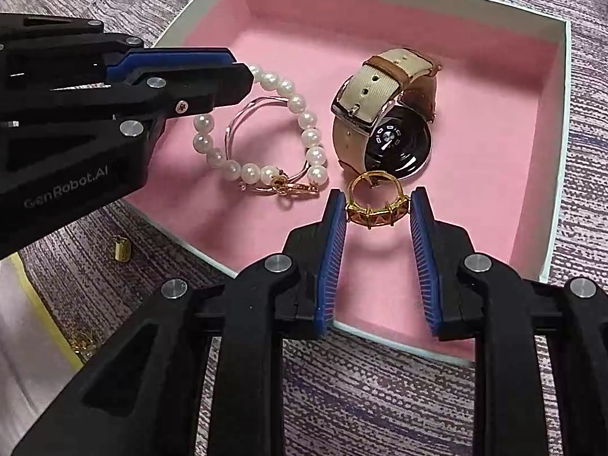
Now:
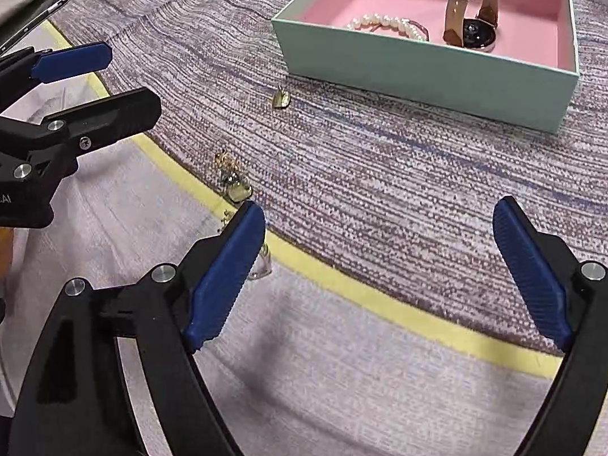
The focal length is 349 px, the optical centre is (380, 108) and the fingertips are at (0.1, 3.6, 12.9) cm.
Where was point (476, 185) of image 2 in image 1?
[341, 433]
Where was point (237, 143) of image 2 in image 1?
[90, 306]
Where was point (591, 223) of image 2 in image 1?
out of view
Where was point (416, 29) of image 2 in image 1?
[307, 115]
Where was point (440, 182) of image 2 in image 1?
[296, 422]
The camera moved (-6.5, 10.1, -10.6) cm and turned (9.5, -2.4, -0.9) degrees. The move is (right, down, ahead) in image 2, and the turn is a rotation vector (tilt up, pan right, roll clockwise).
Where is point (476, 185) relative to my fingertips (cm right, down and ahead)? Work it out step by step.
Same point in image 1: (341, 433)
Lens distortion: too large to triangulate
Depth by eye ≈ 17.6 cm
Right of the camera ≈ 5.1 cm
Down from the camera ≈ 4.1 cm
From the fingertips = (right, down, depth) − fingertips = (5.1, 4.1, 17.6) − (0.1, 3.6, 12.9) = (5.0, 0.5, 4.7) cm
If I closed now, would that point be between the fingertips? no
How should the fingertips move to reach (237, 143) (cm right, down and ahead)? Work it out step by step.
Same point in image 1: (90, 306)
Lens distortion: too large to triangulate
Depth by eye ≈ 20.9 cm
Right of the camera ≈ -9.1 cm
Down from the camera ≈ 2.2 cm
From the fingertips = (right, down, depth) − fingertips = (-9.1, 2.2, 20.9) − (0.1, 3.6, 12.9) = (-9.2, -1.4, 8.0) cm
If I closed now, would that point be between the fingertips? no
